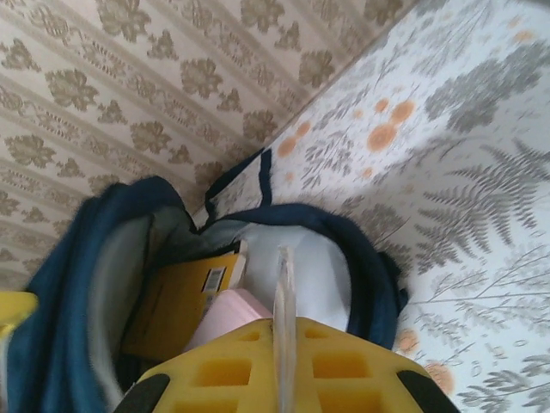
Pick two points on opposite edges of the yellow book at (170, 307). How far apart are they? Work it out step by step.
Actual size ≈ 15.4 cm
Edges: (137, 355), (206, 258)
Apparent size = √((206 − 137)² + (355 − 258)²) = 119 px
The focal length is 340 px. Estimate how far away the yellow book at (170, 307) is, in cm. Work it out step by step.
Distance from the camera = focal length × actual size ÷ apparent size = 340 × 15.4 ÷ 119 = 44.0 cm
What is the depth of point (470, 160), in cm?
34.4
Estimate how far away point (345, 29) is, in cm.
54.1
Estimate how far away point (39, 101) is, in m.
0.509
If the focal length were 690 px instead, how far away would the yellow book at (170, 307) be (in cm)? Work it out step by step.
Distance from the camera = focal length × actual size ÷ apparent size = 690 × 15.4 ÷ 119 = 89.3 cm
